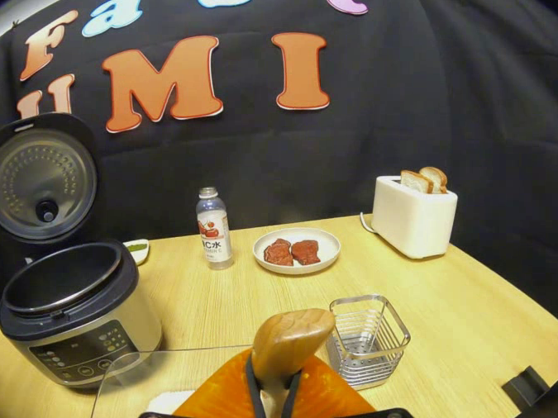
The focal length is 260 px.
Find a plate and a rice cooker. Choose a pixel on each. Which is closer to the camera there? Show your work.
Plate: at (298, 233), depth ≈ 69.9 cm
Rice cooker: at (74, 314), depth ≈ 21.8 cm
Depths: 21.8 < 69.9
Answer: rice cooker
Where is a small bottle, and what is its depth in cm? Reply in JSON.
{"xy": [211, 211], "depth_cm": 54.3}
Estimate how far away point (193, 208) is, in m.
0.80
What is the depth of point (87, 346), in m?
0.22
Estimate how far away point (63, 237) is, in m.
0.35
